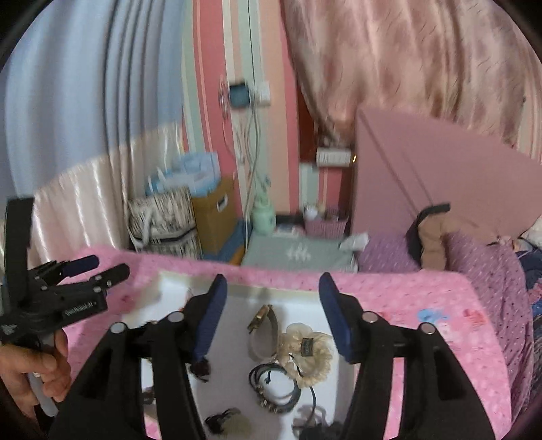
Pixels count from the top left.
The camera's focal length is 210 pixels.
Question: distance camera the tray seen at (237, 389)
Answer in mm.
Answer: 194 millimetres.

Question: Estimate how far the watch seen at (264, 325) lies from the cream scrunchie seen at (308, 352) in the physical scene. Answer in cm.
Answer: 7.6 centimetres.

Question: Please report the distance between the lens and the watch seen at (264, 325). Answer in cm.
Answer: 26.9 centimetres.

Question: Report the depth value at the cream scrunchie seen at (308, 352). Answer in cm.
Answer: 21.8 centimetres.

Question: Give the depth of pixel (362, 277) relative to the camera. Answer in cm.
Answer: 33.5 centimetres.

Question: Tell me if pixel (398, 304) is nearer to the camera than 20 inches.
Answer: Yes.

